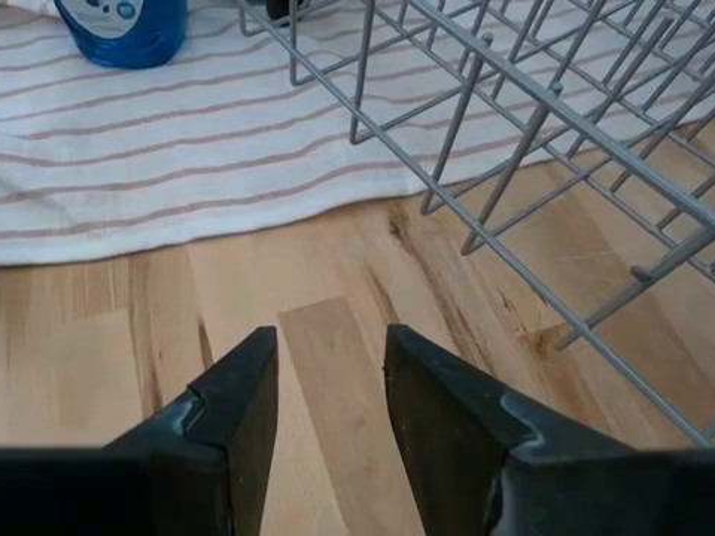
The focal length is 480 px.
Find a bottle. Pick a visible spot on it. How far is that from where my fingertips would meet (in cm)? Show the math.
Where the fingertips would meet: at (339, 345), depth ≈ 10.9 cm
Bottle: at (128, 32), depth ≈ 36.8 cm
Forward = object depth − fingertip depth = 36.8 − 10.9 = 25.9 cm
Right of the fingertips ≈ -13.7 cm
Down from the fingertips ≈ -19.8 cm
Distance = √(forward² + right² + down²) = √(25.9² + (-13.7)² + (-19.8)²) = 35.4 cm
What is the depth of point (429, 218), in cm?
32.9
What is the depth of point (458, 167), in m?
0.350
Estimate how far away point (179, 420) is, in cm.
6.2
